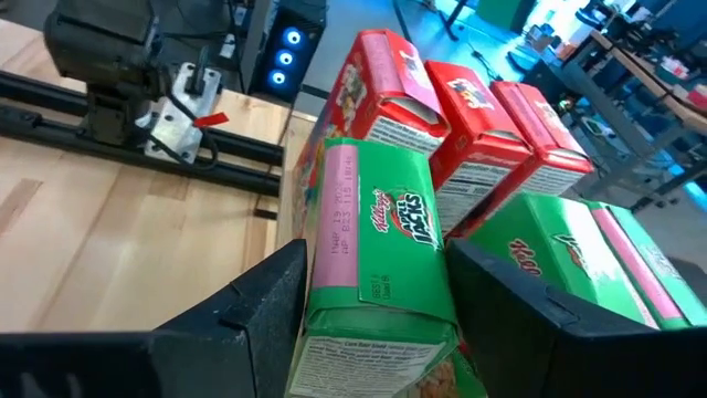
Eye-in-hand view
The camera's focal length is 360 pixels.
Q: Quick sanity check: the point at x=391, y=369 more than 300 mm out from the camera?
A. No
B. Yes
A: A.
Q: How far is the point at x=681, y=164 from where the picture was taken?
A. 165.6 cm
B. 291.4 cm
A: B.
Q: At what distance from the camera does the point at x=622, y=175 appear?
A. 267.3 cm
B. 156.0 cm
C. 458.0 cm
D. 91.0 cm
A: A.
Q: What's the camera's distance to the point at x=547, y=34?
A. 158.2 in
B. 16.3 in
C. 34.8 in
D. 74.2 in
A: A.
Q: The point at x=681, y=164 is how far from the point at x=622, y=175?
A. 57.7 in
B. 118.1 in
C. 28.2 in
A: C.
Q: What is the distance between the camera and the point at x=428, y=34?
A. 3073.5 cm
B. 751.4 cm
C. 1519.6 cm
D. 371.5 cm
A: D.
